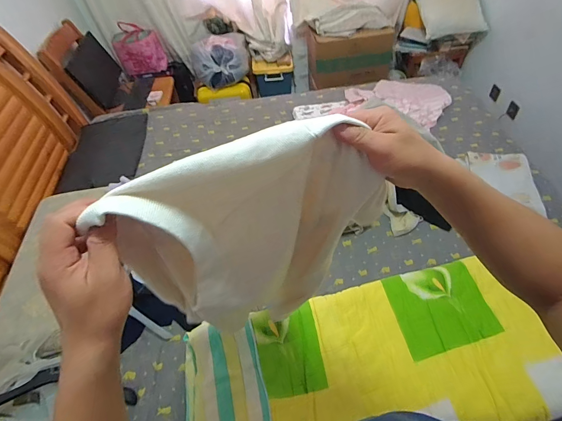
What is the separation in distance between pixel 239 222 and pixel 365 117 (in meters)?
0.181

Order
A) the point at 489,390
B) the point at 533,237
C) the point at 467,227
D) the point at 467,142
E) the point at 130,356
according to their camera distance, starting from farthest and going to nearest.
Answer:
the point at 467,142 > the point at 130,356 > the point at 489,390 > the point at 467,227 > the point at 533,237

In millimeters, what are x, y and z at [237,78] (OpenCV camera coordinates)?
(-305, -963, 2368)

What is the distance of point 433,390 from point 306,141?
0.915 m

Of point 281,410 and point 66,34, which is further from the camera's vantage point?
point 66,34

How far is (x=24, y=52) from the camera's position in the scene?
1.749 meters

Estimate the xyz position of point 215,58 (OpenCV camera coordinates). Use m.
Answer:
(-0.448, -1.065, 2.278)

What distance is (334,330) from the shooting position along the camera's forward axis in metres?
0.988

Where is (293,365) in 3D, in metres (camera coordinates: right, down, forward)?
(0.040, 0.470, 0.963)

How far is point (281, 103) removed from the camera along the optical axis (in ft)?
6.762

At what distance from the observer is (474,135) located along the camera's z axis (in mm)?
1623

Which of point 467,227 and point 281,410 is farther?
point 281,410

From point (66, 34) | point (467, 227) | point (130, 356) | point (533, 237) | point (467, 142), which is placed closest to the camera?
point (533, 237)

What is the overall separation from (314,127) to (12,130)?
1.799m

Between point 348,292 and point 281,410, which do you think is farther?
point 348,292

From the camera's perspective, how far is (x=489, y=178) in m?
1.441

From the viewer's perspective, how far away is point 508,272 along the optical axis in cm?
35.9

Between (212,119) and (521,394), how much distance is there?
6.183 ft

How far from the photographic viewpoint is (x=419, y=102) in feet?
6.031

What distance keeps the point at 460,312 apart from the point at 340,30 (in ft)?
7.135

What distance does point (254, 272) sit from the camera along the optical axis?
44.5cm

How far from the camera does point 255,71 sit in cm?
257.6

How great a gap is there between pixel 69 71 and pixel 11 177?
94.2cm
